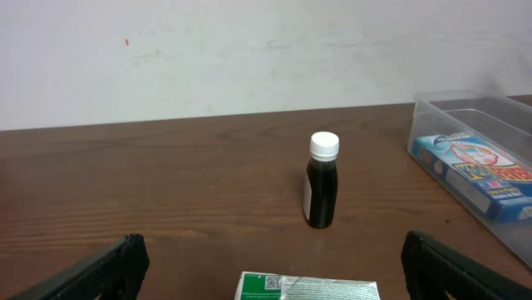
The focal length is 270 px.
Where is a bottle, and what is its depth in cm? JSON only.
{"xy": [322, 176], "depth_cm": 28.8}
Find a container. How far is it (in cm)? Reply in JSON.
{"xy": [470, 142], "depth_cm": 32.5}
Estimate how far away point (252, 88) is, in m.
0.59
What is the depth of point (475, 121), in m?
0.43
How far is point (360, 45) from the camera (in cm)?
56.4
